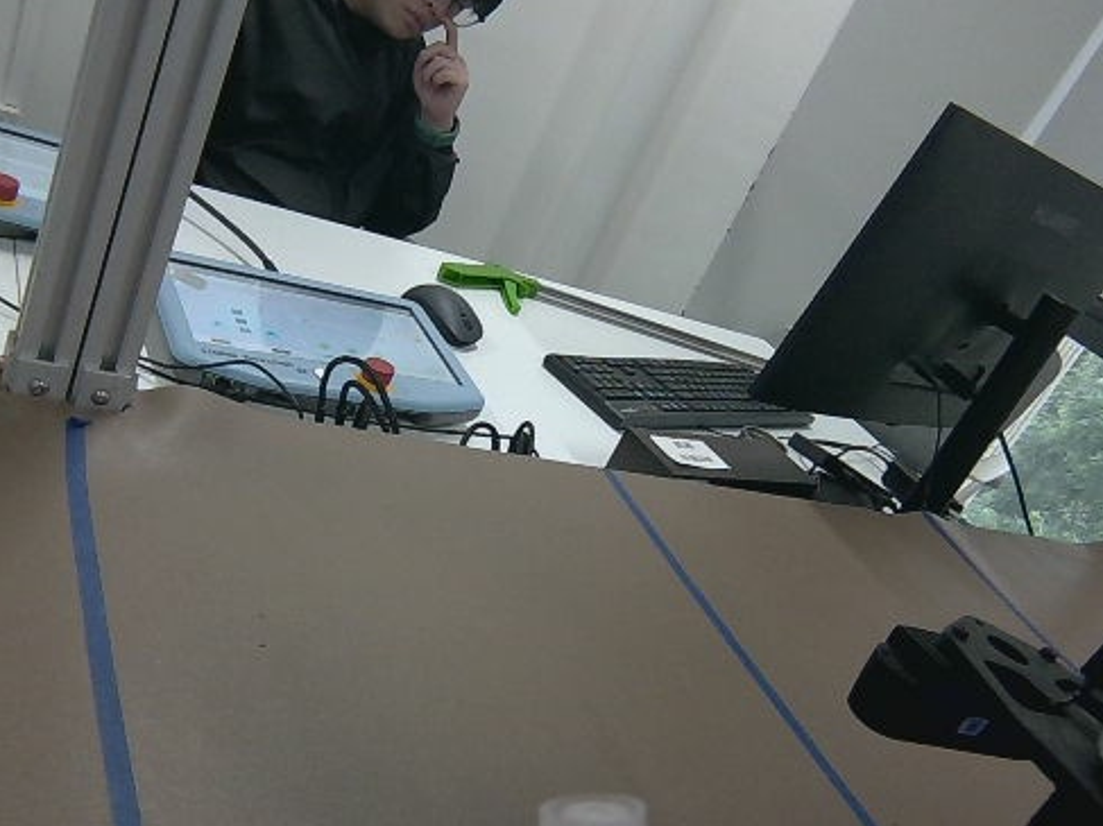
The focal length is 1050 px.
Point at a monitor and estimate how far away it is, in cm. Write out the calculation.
Location: (959, 288)
Opposite edges: (866, 420), (1054, 162)
Span in pixels = √((1054 - 866)² + (420 - 162)²) = 319 px
Real span ≈ 31.0 cm
Depth = focal length × real span / span in pixels = 1050 × 31.0 / 319 = 102.0 cm
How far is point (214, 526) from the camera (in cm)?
55.7
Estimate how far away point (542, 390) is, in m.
1.186
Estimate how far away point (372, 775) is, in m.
0.460
